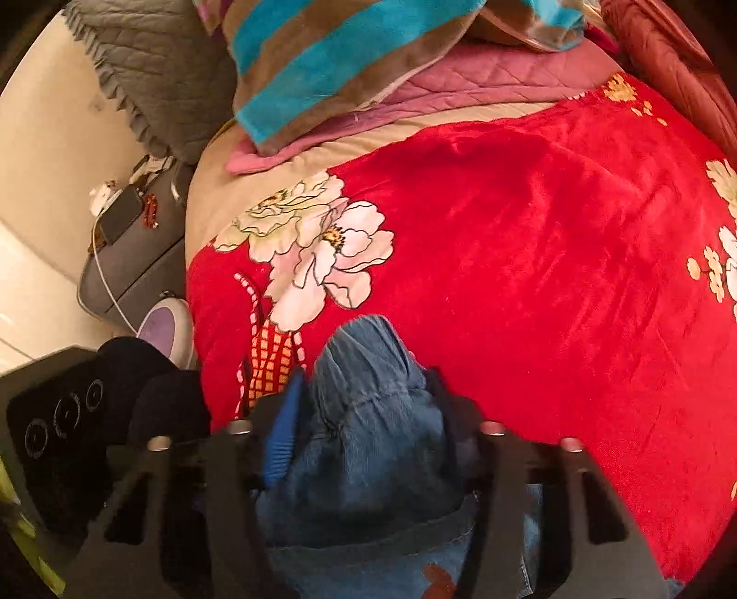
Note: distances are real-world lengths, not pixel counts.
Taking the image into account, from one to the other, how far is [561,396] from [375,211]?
16.5 centimetres

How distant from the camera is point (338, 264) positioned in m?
0.173

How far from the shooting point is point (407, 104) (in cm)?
26.8

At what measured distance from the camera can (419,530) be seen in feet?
0.225

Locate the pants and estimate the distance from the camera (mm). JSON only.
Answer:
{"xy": [369, 438], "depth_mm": 79}

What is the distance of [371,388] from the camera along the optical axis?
86 mm

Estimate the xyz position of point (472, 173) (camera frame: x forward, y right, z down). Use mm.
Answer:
(182, 78, -95)

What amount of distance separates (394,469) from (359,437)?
1.5 cm

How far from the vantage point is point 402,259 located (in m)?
0.165

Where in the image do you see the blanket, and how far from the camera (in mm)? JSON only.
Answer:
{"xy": [530, 240], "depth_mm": 148}

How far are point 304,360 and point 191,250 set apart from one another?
0.216m

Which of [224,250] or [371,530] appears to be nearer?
[371,530]

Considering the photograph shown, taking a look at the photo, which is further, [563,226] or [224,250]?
[224,250]

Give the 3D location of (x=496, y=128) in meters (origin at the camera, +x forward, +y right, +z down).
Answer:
(0.180, 0.106, -0.142)

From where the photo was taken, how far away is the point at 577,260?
134 mm

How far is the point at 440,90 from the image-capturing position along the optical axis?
0.260m

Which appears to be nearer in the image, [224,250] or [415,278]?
[415,278]

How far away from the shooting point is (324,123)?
0.257m
